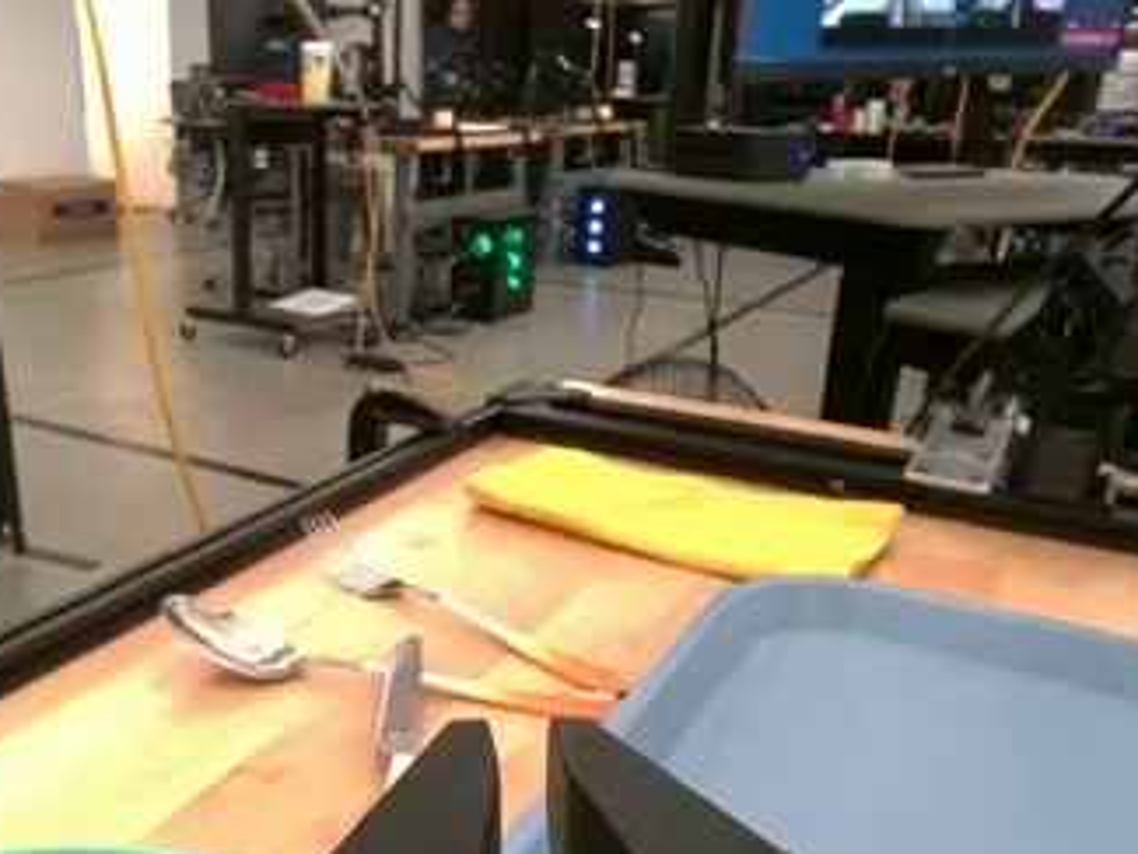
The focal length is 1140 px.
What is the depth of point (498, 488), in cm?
69.4
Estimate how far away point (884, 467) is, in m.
0.73
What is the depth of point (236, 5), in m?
4.42
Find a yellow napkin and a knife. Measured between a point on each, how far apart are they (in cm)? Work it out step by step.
Yellow napkin: pixel (695, 523), depth ≈ 65.6 cm
Knife: pixel (400, 687), depth ≈ 47.4 cm
Difference in the image plane ≈ 18.5 cm
Depth difference = 65.6 - 47.4 = 18.2 cm
Distance = √(difference in the image plane² + depth difference²) = √(18.5² + 18.2²) = 26.0 cm
